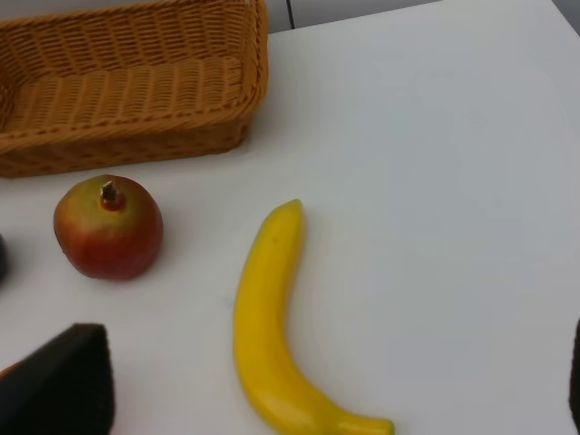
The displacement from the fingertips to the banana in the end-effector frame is 25 millimetres left, 170 millimetres down and 185 millimetres forward.
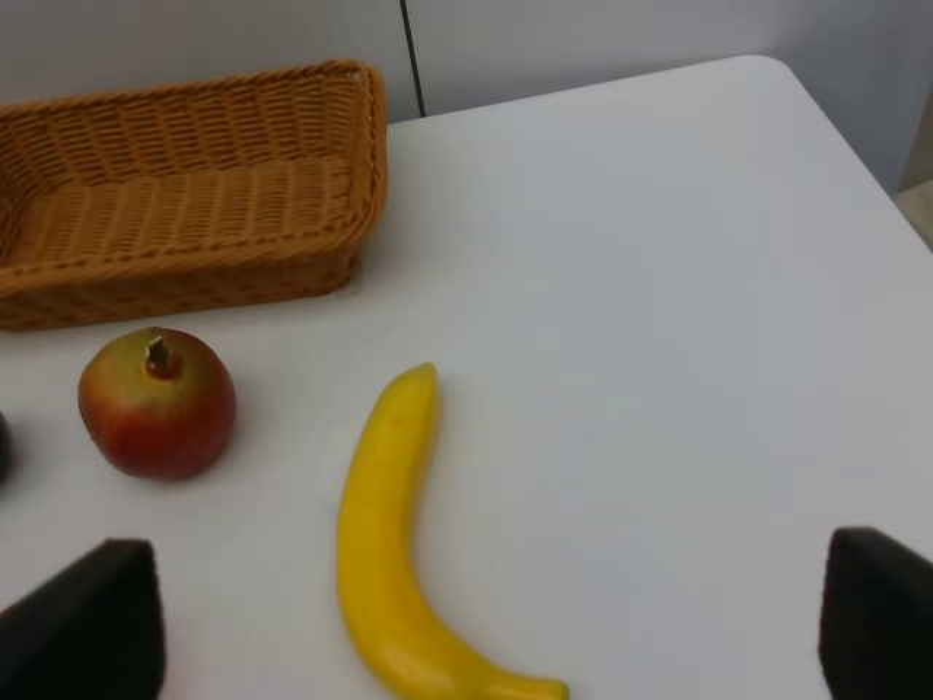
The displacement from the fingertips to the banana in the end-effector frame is 28 millimetres left, 170 millimetres down and 188 millimetres forward.
